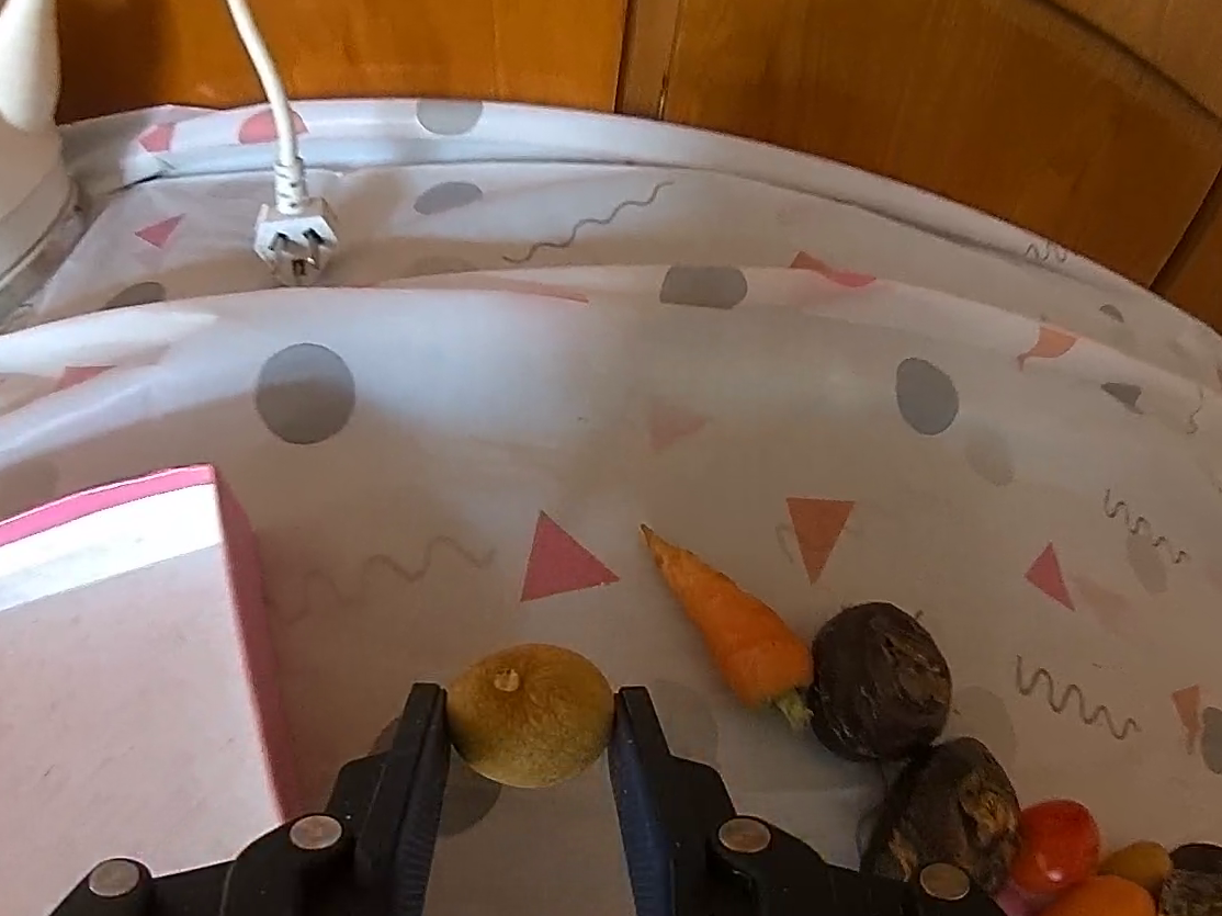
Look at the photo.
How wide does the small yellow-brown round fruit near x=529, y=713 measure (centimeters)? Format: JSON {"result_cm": 2.8}
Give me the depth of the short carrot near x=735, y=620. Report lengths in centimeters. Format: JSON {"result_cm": 16.4}
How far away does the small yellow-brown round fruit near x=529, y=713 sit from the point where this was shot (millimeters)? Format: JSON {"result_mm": 106}
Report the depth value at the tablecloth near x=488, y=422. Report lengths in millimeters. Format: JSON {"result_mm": 205}
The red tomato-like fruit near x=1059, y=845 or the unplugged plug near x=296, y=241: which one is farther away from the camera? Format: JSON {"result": "unplugged plug"}
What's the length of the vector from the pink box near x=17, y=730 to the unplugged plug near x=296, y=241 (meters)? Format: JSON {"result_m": 0.197}
